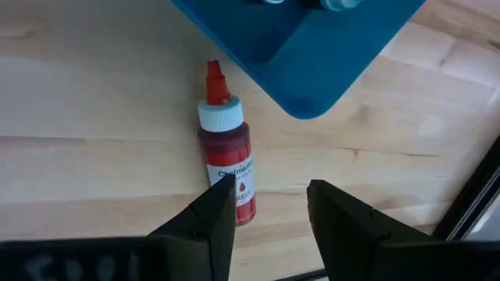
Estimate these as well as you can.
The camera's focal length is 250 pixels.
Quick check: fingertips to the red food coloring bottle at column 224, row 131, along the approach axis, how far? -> approx. 5cm
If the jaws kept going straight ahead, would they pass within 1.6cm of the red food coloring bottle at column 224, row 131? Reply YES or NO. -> NO
